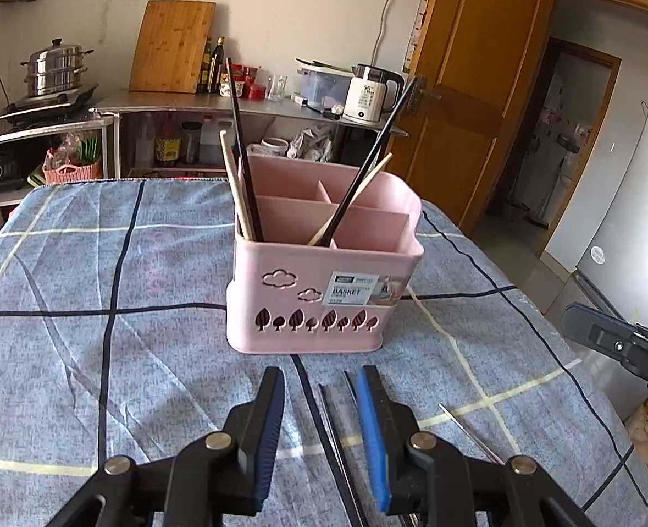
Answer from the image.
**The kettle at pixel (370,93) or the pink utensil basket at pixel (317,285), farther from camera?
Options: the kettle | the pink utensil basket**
the kettle

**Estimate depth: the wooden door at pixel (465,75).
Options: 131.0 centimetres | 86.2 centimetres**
131.0 centimetres

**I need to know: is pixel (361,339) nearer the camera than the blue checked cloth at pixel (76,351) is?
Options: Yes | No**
No

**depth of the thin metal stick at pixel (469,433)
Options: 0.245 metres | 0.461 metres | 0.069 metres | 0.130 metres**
0.245 metres

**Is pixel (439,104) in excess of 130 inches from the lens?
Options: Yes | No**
No

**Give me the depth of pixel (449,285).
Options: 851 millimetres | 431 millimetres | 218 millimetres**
431 millimetres

